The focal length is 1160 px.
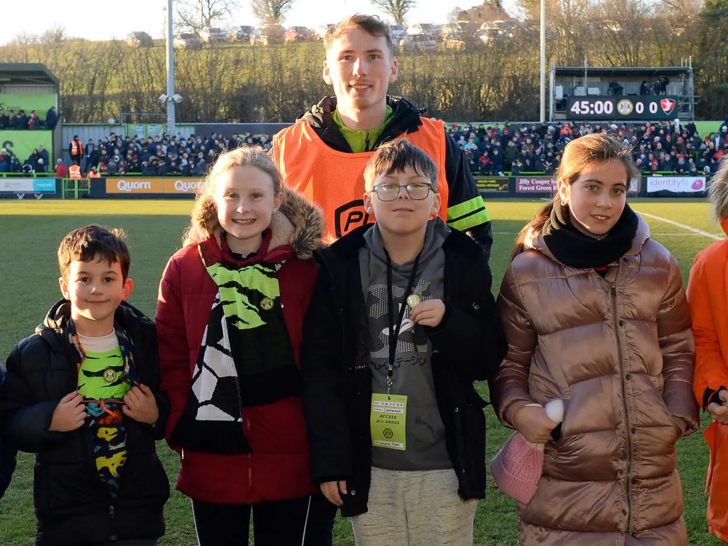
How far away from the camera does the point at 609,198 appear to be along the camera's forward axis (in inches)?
123

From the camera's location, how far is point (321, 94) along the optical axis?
55.0 meters

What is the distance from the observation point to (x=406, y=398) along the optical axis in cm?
316

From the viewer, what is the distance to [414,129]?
367 centimetres

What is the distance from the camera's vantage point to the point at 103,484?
10.6 feet

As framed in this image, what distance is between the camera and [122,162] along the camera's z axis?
40728 mm

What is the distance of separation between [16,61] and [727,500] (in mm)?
68570

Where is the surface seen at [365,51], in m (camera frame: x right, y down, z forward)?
(0.01, -0.66, 3.54)

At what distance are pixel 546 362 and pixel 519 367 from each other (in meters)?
0.09

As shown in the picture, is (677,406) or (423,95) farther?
(423,95)

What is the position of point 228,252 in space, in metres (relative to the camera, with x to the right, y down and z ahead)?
(-0.38, -0.06, 3.31)

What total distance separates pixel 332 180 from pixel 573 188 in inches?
34.0

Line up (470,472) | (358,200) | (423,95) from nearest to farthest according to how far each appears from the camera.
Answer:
(470,472) < (358,200) < (423,95)

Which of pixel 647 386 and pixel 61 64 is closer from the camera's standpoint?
pixel 647 386

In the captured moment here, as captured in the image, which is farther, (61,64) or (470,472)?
(61,64)

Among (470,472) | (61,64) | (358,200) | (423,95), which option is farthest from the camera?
(61,64)

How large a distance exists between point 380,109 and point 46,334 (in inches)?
47.8

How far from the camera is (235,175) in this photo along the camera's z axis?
3216 millimetres

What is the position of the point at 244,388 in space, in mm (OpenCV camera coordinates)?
(-332, 323, 3226)

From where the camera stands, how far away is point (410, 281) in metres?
3.22

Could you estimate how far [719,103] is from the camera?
55421 mm

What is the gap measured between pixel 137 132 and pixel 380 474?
44.7 m

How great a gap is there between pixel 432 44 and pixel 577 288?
6174 centimetres
